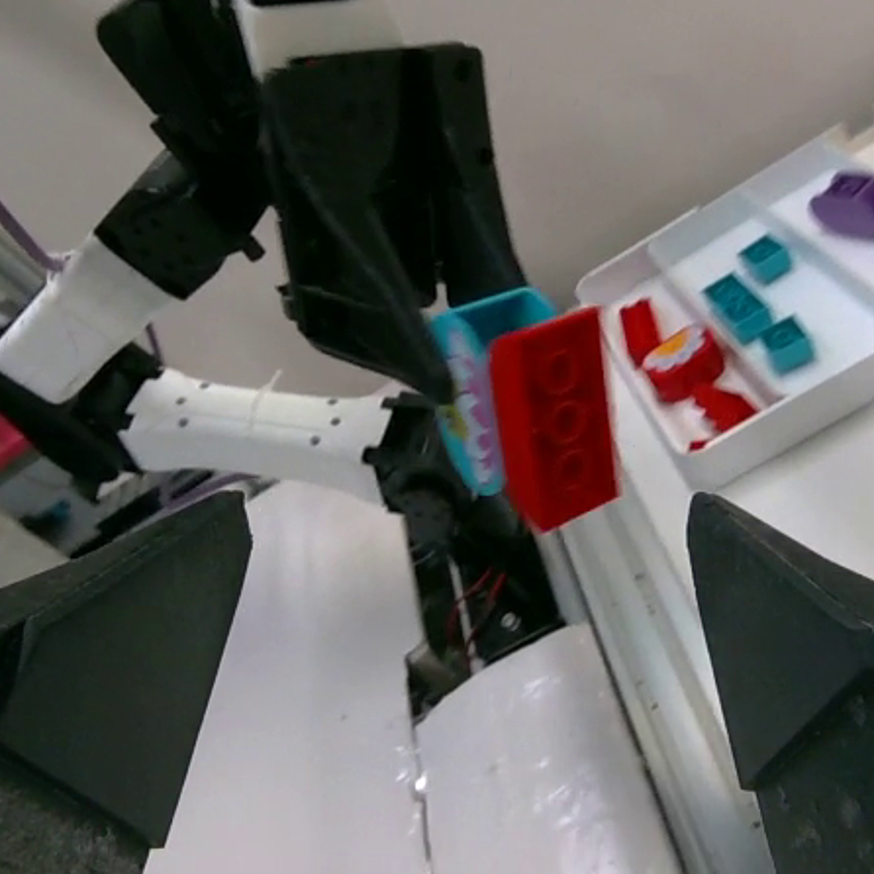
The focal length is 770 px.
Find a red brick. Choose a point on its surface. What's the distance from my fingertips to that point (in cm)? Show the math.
Where the fingertips would meet: at (464, 511), depth ~ 14.9 cm
Red brick: at (555, 418), depth ~ 22.0 cm
Ahead = object depth - fingertip depth = 22.0 - 14.9 = 7.1 cm
Right of the fingertips ~ 2.3 cm
Down from the fingertips ~ -1.7 cm
Distance = sqrt(ahead**2 + right**2 + down**2) = sqrt(7.1**2 + 2.3**2 + (-1.7)**2) = 7.7 cm
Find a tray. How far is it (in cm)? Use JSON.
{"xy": [794, 418], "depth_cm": 51.5}
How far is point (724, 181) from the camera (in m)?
0.783
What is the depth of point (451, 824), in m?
0.481
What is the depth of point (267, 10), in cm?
25.4
